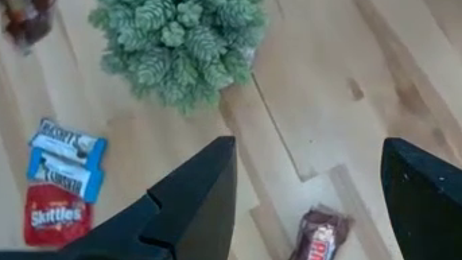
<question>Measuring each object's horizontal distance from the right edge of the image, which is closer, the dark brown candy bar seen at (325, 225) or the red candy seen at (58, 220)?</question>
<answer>the dark brown candy bar</answer>
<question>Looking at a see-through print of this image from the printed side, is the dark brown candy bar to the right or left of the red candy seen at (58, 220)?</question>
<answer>right</answer>
